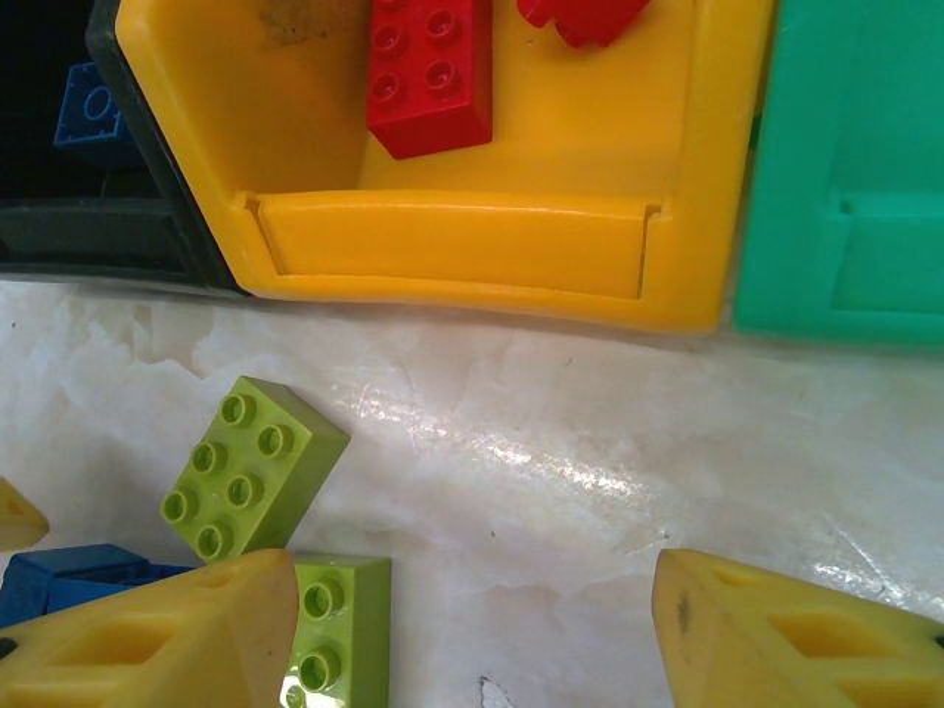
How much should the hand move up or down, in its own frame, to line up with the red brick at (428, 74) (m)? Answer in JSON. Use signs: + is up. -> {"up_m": 0.074}
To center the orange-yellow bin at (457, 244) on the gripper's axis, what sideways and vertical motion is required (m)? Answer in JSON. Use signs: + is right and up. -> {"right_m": -0.004, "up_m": 0.040}
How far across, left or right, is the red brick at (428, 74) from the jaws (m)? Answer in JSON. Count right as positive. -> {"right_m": -0.012}
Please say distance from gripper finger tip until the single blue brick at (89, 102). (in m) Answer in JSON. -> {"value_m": 0.216}
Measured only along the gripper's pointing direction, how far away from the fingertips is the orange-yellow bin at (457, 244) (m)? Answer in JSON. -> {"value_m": 0.056}
